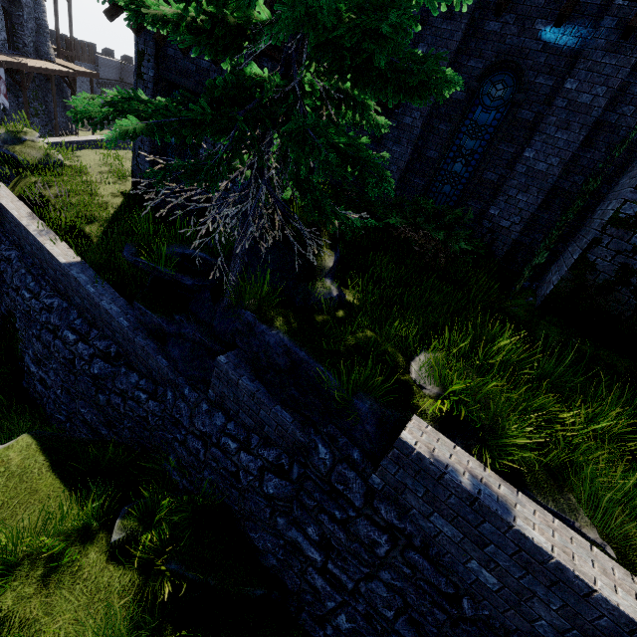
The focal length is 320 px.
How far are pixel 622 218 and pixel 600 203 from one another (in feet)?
8.92

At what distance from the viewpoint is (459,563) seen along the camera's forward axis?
3641 millimetres

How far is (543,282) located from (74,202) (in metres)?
14.7

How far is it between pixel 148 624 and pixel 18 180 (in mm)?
14518

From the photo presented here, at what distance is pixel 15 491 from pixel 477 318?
879 centimetres

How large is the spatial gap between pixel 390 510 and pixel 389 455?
29.6 inches

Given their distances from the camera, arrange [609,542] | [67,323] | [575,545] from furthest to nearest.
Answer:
[67,323]
[609,542]
[575,545]

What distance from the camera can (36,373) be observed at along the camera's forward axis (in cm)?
891

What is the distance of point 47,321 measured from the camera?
27.4ft

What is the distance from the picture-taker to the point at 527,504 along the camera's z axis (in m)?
3.42

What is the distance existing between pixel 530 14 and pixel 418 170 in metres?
3.99

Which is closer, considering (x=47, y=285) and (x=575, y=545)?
(x=575, y=545)

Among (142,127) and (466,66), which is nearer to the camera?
(142,127)

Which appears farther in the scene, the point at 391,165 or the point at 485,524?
the point at 391,165

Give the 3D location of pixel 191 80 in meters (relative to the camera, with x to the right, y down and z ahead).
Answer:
(-4.02, -7.55, 10.09)

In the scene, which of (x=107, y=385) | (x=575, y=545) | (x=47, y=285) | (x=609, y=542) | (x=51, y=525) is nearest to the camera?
(x=575, y=545)

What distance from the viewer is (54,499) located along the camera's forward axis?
209 inches

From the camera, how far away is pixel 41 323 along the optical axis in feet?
27.8

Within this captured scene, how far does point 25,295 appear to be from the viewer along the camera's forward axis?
865 centimetres

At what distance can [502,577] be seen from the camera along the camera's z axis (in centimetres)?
338

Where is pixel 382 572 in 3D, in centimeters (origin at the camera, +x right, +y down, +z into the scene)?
(83, 327, 410)

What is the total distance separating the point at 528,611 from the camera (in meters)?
3.31

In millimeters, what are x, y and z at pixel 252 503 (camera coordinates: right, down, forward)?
(-1047, 2921, 5039)
